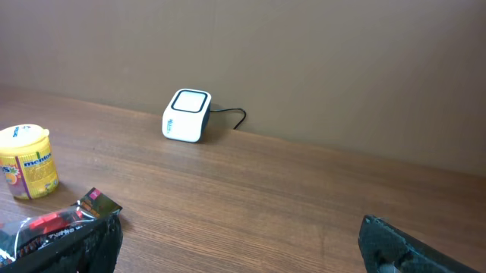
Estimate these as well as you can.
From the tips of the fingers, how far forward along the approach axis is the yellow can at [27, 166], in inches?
7.9
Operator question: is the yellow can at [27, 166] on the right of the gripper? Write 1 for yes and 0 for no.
0
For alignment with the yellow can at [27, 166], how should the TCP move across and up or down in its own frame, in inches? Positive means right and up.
[-11.1, -3.9]
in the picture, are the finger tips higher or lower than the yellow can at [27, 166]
lower
